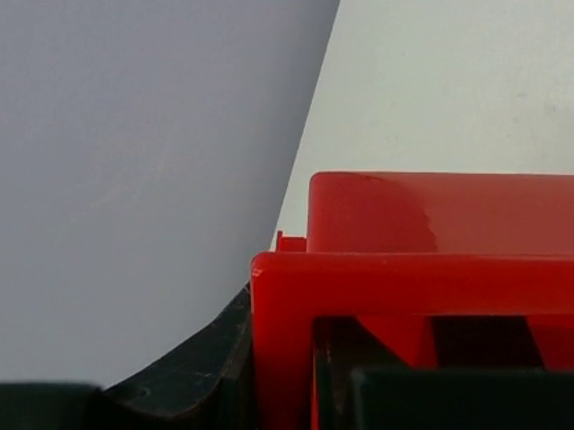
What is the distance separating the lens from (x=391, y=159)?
15.11 inches

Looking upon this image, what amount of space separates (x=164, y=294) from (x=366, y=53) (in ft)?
0.989

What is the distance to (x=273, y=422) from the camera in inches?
3.99

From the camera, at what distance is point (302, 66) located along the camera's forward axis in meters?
0.523

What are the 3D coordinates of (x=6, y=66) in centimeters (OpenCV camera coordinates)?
(-22.7, -12.0, 44.9)

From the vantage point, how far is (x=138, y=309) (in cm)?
54.0

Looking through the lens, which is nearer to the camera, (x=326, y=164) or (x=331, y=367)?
(x=331, y=367)

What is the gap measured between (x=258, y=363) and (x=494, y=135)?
23.9cm

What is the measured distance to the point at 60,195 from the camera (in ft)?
1.609

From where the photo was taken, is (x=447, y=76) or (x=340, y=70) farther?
(x=340, y=70)

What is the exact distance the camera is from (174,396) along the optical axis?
0.227 feet

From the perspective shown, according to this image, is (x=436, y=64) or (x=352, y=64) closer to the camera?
(x=436, y=64)

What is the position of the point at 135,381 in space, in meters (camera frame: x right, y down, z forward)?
(-0.022, 0.024, 0.080)

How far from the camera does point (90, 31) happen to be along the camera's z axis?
1.496 ft

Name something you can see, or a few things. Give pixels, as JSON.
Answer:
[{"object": "red bin", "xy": [490, 225]}]

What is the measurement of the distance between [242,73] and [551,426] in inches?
19.60

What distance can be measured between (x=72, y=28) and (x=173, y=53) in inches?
3.21

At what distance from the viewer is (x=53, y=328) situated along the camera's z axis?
51.7 centimetres
